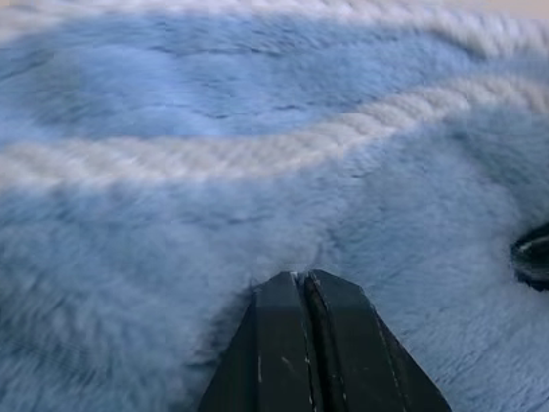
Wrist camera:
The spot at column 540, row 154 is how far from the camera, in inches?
Close to 4.8 in.
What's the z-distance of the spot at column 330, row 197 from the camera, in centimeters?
About 10.3 cm from the camera.
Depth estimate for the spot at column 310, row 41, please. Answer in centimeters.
I'd estimate 11.9 cm.
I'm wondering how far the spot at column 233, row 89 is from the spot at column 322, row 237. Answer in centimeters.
Roughly 3.8 cm.
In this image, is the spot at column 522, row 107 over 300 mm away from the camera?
no
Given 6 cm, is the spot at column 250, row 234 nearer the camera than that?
no
